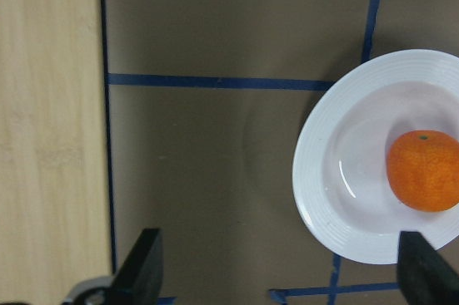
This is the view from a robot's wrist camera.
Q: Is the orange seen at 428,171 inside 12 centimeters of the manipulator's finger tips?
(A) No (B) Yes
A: A
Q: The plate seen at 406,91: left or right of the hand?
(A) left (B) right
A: B
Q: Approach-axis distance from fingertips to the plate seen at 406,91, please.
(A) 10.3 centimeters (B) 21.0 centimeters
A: B
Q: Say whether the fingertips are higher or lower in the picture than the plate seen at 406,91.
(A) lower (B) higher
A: A
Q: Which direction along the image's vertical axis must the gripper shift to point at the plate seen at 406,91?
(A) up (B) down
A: A
